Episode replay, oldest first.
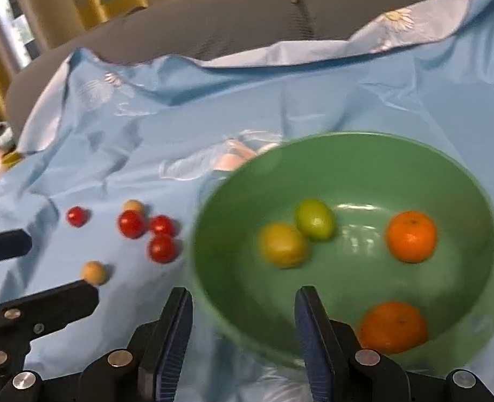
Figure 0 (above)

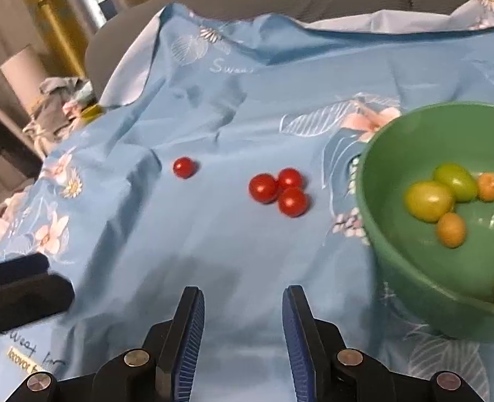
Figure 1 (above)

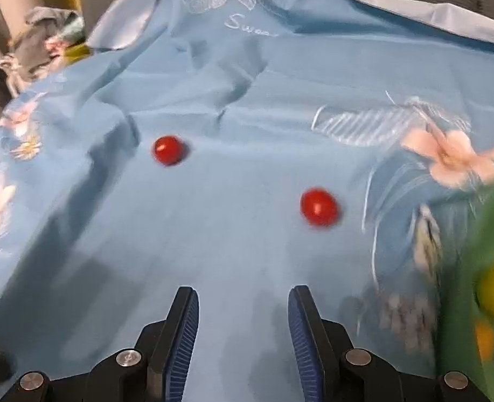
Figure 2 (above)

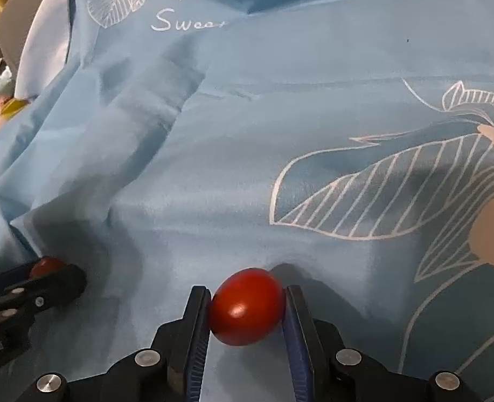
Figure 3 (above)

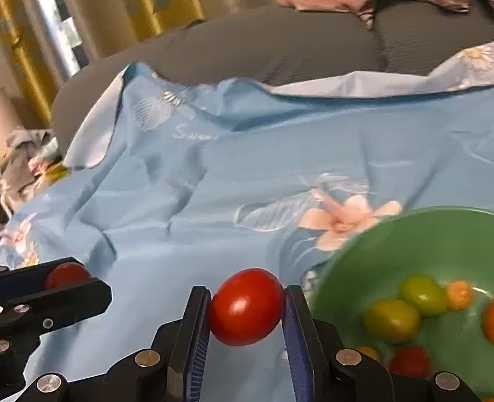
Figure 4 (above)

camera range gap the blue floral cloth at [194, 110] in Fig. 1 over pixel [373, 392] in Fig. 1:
0.43 m
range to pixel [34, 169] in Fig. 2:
0.34 m
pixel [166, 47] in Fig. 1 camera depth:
0.64 m
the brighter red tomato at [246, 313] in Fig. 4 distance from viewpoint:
0.11 m
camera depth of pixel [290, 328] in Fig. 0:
0.23 m
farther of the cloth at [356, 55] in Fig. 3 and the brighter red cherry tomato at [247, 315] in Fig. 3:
the cloth
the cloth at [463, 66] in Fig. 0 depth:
0.46 m
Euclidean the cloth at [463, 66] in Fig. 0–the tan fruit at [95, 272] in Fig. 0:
0.63 m
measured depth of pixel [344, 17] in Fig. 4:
0.54 m
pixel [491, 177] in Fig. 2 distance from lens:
0.20 m
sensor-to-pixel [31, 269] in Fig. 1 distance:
0.19 m
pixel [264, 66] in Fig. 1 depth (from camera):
0.62 m
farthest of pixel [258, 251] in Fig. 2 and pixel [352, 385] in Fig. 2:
pixel [258, 251] in Fig. 2
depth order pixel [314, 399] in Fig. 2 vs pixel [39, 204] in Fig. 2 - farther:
pixel [39, 204] in Fig. 2
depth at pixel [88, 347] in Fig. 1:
0.25 m
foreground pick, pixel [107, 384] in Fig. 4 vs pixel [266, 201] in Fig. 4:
pixel [107, 384] in Fig. 4
